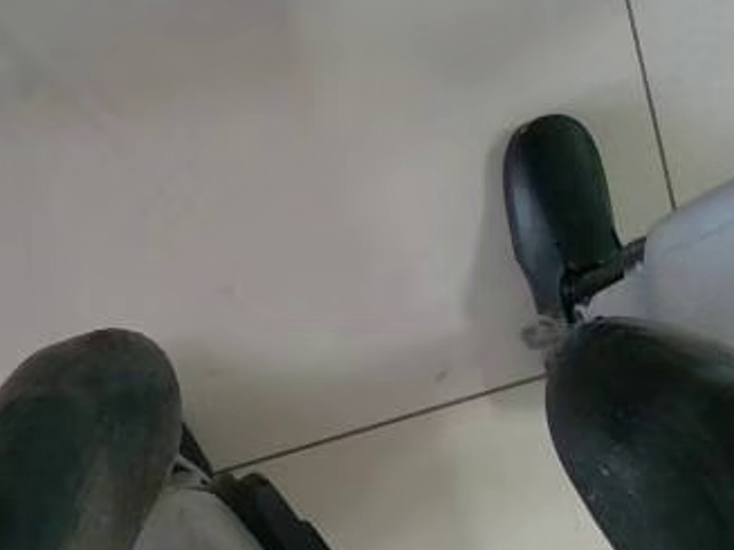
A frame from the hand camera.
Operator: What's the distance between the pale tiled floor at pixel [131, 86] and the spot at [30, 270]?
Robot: About 13.8 centimetres
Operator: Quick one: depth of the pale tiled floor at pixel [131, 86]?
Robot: About 59.9 centimetres
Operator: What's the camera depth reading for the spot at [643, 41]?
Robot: About 66.9 centimetres
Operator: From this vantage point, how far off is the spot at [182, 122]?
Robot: About 60.7 centimetres
